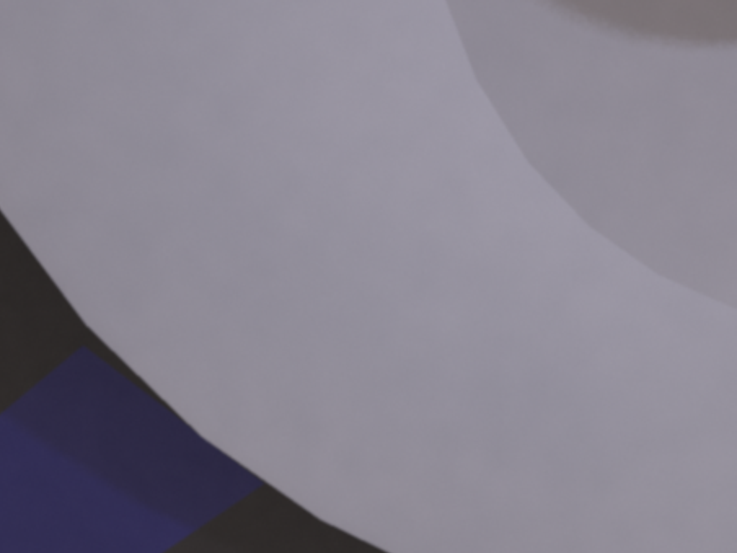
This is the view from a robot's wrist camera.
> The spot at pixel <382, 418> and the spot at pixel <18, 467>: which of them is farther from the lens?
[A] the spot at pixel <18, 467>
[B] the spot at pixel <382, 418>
A
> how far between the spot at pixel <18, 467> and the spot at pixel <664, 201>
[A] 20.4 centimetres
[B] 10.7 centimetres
B
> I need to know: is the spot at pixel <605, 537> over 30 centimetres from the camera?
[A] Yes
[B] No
B
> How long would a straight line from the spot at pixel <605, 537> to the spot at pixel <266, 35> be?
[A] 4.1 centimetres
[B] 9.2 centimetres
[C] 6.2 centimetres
B
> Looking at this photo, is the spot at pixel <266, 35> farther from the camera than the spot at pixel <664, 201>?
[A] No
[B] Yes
A
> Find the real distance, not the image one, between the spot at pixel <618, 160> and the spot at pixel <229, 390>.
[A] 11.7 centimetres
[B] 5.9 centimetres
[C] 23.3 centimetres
B
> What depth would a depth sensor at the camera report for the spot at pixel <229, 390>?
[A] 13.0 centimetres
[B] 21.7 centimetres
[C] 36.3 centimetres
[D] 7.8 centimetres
A
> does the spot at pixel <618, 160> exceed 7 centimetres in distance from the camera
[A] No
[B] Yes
B
